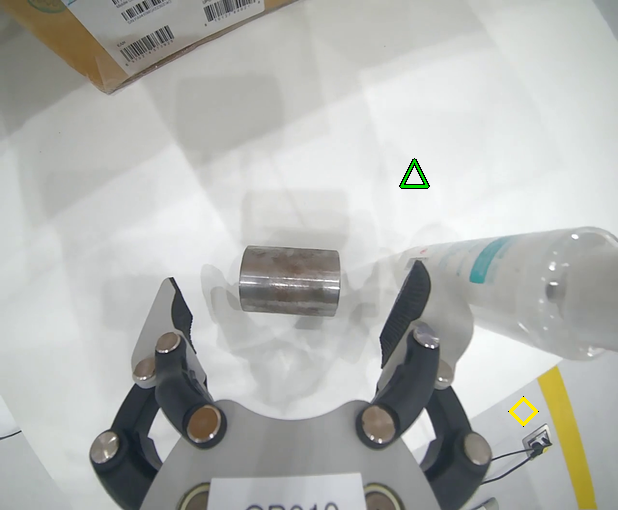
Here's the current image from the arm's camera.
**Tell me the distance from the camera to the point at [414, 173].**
about 17.5 centimeters

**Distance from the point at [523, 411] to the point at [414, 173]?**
about 107.3 centimeters

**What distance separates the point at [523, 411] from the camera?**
about 75.0 centimeters

